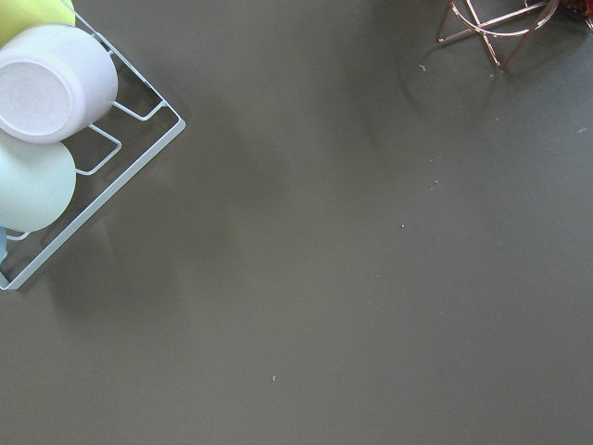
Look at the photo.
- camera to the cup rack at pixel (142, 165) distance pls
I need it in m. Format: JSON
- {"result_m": 0.403}
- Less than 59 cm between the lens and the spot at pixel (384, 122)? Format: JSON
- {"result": true}
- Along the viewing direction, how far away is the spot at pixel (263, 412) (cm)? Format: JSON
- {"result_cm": 36.7}
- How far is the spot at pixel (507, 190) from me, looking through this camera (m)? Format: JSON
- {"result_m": 0.368}
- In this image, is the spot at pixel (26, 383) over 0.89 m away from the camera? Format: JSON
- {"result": false}
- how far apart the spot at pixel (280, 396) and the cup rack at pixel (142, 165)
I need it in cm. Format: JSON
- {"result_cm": 24.3}
